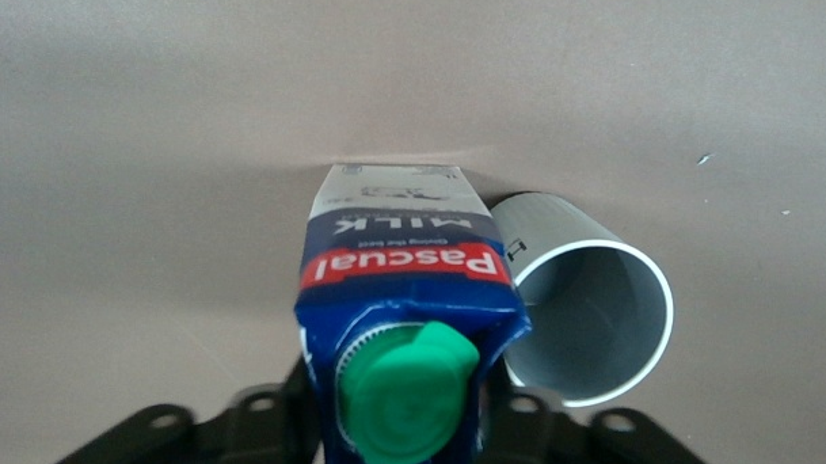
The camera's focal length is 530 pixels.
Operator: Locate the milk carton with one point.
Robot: (402, 259)
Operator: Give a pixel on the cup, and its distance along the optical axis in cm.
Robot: (592, 315), 29.5 centimeters
